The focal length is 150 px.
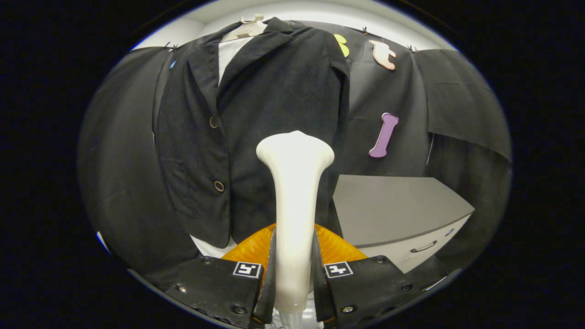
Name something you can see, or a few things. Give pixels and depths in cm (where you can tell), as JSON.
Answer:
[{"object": "grey-topped cabinet", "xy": [393, 205], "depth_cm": 29.1}, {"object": "white shirt", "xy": [228, 52]}, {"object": "black jacket", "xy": [256, 128], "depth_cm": 22.5}, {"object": "pale hanger", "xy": [249, 28]}, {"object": "white garment steamer", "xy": [295, 192], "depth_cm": 12.6}]

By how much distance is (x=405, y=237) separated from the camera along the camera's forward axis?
0.18m

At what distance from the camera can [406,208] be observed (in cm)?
27.4

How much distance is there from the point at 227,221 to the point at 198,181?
108 millimetres

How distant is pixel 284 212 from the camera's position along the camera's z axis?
0.12m

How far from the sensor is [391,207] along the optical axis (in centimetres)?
28.8

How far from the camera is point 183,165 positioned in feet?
0.75

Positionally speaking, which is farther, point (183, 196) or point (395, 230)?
point (183, 196)

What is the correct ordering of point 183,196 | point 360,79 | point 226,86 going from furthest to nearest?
point 360,79 → point 183,196 → point 226,86

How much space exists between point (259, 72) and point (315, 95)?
0.360ft

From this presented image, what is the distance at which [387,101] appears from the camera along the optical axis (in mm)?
616

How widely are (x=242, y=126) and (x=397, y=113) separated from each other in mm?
835

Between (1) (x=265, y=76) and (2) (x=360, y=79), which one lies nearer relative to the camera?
(1) (x=265, y=76)

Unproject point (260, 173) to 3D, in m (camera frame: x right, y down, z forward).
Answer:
(-0.060, 0.014, 0.241)

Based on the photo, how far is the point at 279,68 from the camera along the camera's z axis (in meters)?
0.20

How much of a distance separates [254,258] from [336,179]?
26.7 centimetres

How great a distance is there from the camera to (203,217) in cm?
25.4

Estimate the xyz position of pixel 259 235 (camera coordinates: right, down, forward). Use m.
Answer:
(-0.032, 0.068, 0.110)
